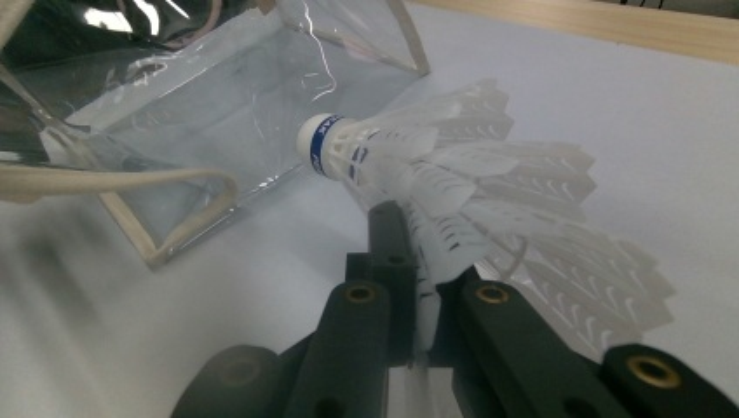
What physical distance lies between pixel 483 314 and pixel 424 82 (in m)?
0.26

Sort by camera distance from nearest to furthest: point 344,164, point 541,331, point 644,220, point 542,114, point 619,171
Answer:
point 541,331 < point 344,164 < point 644,220 < point 619,171 < point 542,114

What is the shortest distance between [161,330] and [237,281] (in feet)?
0.15

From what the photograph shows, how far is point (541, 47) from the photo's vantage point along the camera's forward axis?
0.30 m

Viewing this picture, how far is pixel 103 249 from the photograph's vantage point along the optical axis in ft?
0.82

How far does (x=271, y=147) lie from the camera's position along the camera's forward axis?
0.917 feet

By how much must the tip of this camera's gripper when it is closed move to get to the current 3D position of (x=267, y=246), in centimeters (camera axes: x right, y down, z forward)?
(-6.9, 1.4, 11.2)

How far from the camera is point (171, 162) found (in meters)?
0.29

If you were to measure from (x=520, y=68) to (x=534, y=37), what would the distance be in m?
0.05

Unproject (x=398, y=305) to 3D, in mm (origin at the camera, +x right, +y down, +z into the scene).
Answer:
(6, 20, 80)

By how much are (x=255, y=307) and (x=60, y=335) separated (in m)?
0.12

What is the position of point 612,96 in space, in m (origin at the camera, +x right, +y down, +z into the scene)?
(0.161, -0.074, 0.247)

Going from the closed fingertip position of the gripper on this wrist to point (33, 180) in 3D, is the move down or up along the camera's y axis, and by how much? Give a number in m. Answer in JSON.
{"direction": "up", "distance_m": 0.019}

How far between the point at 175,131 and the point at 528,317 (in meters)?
0.33

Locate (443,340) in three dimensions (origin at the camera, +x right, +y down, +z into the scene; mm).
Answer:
(16, 27, 78)

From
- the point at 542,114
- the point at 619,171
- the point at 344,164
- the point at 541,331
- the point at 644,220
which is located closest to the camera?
the point at 541,331

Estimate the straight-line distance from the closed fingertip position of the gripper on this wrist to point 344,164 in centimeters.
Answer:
6.0

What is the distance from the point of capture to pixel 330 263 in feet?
0.68

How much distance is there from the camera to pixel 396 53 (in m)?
0.32

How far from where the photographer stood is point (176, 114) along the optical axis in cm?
33.6

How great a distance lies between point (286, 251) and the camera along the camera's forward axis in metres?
0.22

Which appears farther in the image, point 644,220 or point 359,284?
point 644,220

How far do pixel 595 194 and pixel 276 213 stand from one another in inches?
7.29

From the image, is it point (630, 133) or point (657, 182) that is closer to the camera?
point (657, 182)

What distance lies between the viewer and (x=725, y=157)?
20.2 cm

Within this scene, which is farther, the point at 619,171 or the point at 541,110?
the point at 541,110

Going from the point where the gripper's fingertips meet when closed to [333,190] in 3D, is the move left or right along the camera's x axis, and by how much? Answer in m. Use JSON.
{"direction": "left", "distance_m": 0.031}
